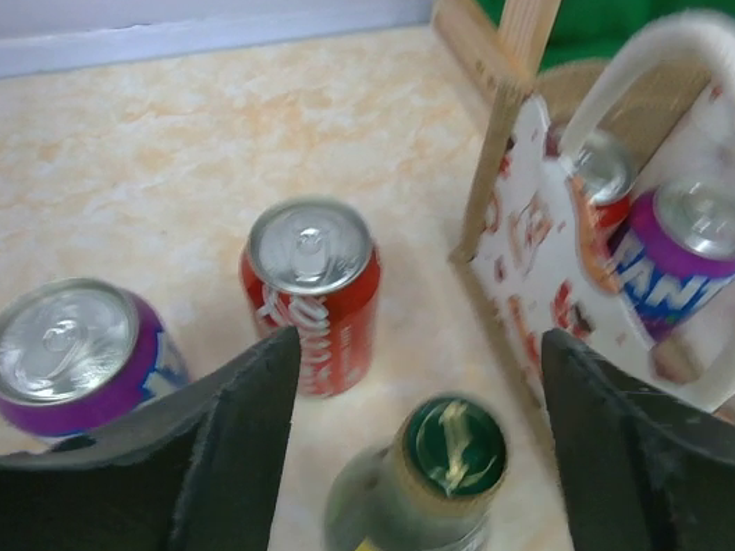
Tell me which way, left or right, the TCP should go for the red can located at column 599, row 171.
Right.
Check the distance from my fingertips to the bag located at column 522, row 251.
150 millimetres.
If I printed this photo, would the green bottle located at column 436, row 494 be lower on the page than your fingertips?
Yes.
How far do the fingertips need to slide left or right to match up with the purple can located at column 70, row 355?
130 millimetres left.
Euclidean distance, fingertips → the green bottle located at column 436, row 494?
43 millimetres.
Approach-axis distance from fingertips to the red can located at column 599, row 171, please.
142 millimetres.
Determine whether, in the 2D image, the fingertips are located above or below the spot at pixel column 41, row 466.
Above.
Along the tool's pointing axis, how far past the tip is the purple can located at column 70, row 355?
22 millimetres.
